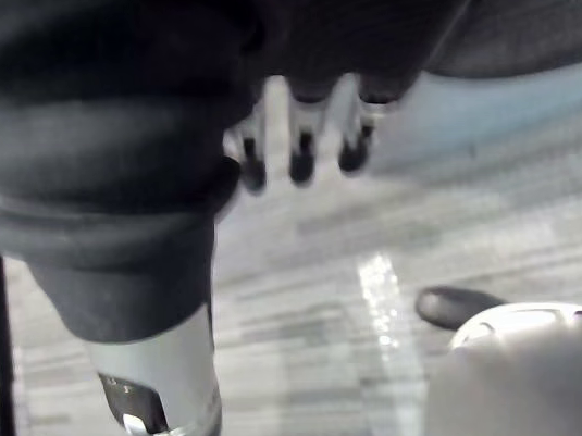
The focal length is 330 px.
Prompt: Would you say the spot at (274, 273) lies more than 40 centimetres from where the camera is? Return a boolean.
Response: true

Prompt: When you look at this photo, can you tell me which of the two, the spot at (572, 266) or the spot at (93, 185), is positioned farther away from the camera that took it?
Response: Given the spot at (572, 266) and the spot at (93, 185), the farther one from the lens is the spot at (572, 266).

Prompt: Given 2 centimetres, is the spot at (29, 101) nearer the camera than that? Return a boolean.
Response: false

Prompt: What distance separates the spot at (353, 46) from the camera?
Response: The picture puts the spot at (353, 46) at a depth of 6.8 centimetres.

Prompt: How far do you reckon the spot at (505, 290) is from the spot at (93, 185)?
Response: Measured point to point, the spot at (505, 290) and the spot at (93, 185) are 58.4 centimetres apart.

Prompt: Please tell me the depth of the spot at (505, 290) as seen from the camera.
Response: The distance from the camera to the spot at (505, 290) is 50.0 centimetres.

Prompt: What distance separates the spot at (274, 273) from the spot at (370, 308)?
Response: A straight line from the spot at (274, 273) to the spot at (370, 308) would be 18.8 centimetres long.

